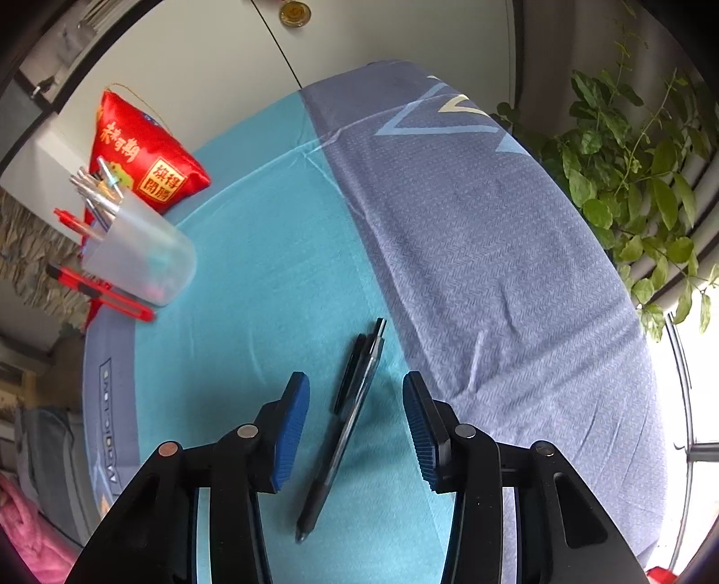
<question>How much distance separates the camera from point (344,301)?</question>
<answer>approximately 6.4 inches</answer>
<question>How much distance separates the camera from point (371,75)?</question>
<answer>approximately 10.3 inches</answer>
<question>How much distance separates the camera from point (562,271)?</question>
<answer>approximately 5.1 inches</answer>
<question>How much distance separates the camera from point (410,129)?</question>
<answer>approximately 7.8 inches</answer>
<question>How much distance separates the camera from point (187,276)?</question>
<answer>approximately 8.2 inches</answer>
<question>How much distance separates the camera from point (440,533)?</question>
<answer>approximately 4.0 inches</answer>
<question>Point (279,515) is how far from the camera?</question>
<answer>approximately 5.0 inches</answer>
